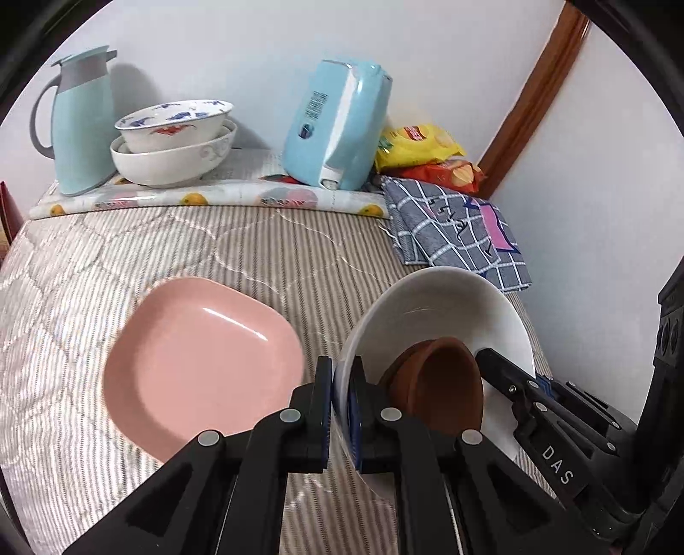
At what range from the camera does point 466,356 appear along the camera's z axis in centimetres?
12.7

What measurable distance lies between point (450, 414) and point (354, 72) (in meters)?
0.355

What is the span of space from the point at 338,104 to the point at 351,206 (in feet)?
0.481

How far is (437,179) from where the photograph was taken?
405mm

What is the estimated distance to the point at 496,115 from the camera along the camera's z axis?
43.2 cm

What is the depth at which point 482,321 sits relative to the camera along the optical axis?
5.67 inches

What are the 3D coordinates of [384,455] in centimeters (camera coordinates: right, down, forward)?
(1.3, 4.6, 6.5)

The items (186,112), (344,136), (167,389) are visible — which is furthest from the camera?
(186,112)

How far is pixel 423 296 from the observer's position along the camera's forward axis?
0.438ft

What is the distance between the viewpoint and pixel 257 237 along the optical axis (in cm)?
29.8

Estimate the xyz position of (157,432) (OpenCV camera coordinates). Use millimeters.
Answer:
(-132, 100, 140)

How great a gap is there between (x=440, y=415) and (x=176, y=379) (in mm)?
192

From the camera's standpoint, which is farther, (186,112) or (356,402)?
(186,112)

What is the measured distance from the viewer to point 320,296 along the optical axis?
0.279 meters

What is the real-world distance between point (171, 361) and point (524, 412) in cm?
24.2

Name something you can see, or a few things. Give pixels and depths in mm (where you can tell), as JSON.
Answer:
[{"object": "white plate", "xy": [439, 299], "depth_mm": 139}, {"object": "light blue jug", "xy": [81, 124]}, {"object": "light blue kettle", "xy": [337, 128]}, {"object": "folded checked cloth", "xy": [461, 231], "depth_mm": 373}, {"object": "pink square plate", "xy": [201, 363], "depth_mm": 189}, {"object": "small brown bowl", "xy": [444, 384], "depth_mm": 131}]

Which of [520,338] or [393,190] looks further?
[393,190]

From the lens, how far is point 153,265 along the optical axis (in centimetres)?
23.4
